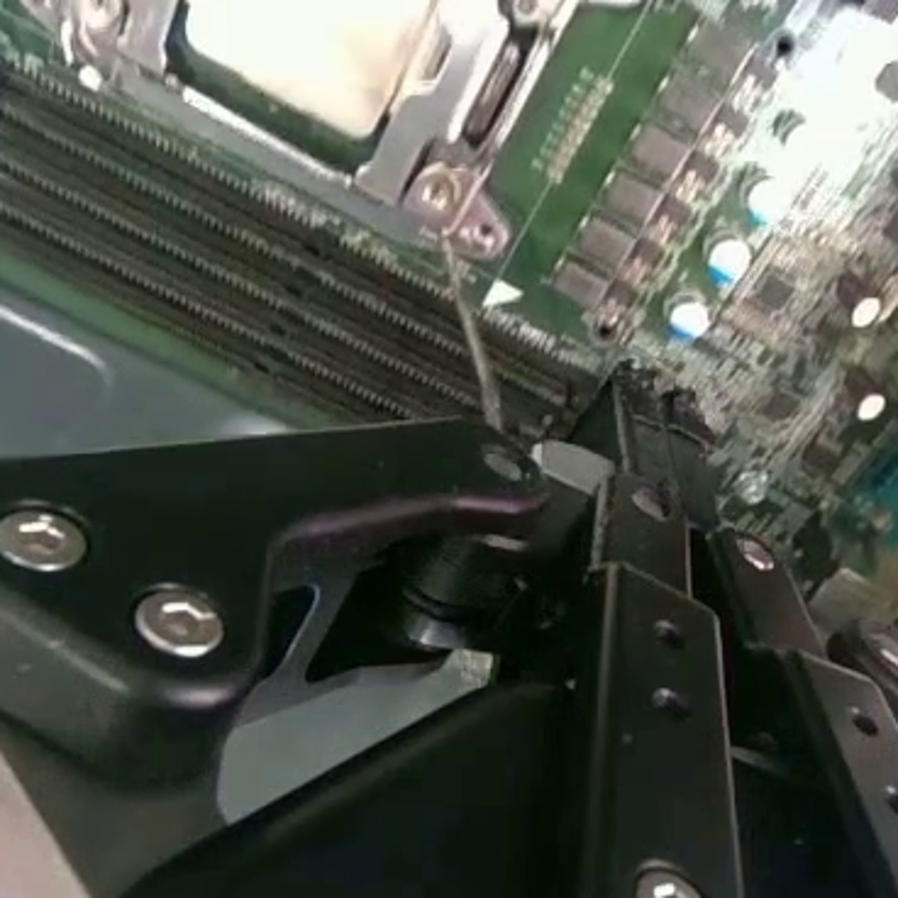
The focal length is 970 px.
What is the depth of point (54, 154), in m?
0.194
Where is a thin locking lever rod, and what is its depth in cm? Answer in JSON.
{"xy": [469, 323], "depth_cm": 20.9}
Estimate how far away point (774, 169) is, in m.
0.190
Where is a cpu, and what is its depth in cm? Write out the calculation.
Location: (323, 8)
Endpoints: (186, 24), (420, 24)
Span in pixels = 420 - 186 = 234 px
True span ~ 4.3 cm
Distance from the camera = focal length * true span / span in pixels = 970 * 4.3 / 234 = 17.8 cm
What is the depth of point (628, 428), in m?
0.145
